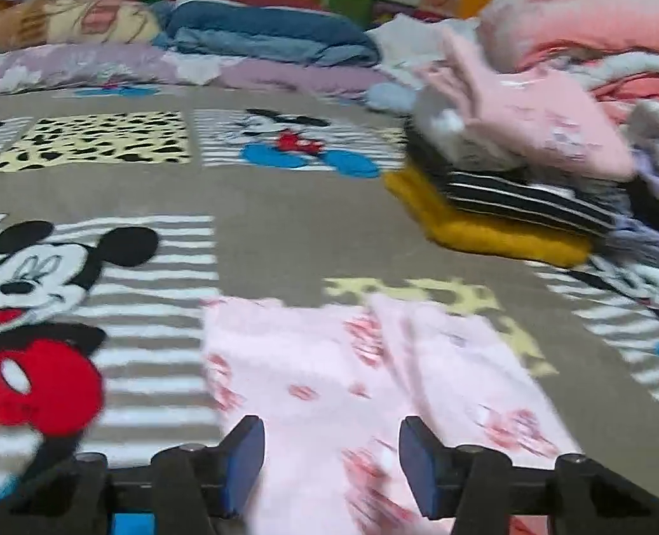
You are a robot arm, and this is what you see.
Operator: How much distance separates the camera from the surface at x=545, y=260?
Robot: 44.8 cm
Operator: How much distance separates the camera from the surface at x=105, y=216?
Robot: 38.7 cm
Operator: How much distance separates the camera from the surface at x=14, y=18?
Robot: 89.3 cm
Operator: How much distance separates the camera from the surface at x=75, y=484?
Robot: 7.4 cm
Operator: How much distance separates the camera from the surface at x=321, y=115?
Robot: 87.3 cm
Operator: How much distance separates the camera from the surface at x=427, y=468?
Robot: 10.5 cm
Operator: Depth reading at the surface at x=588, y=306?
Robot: 38.4 cm
